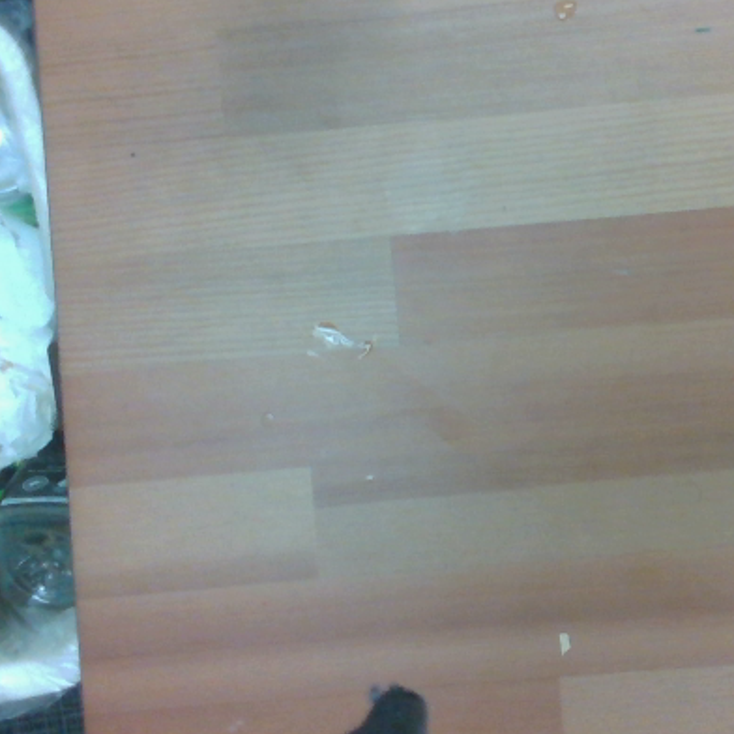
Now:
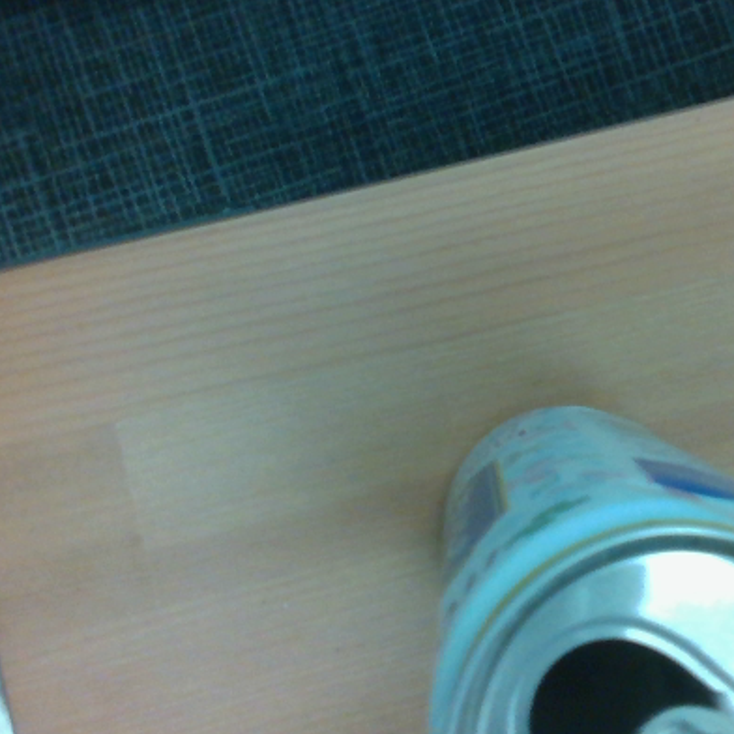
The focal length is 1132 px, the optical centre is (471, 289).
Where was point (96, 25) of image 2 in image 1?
out of view
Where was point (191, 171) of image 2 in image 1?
out of view
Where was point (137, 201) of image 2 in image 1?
out of view
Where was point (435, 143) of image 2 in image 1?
out of view
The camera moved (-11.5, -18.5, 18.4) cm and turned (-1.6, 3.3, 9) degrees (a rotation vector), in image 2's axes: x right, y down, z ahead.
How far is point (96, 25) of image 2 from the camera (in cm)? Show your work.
Same point in image 1: out of view, so can't triangulate
Estimated depth ≈ 73.4 cm
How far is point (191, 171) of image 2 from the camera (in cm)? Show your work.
Same point in image 1: out of view, so can't triangulate
Estimated depth ≈ 74.0 cm
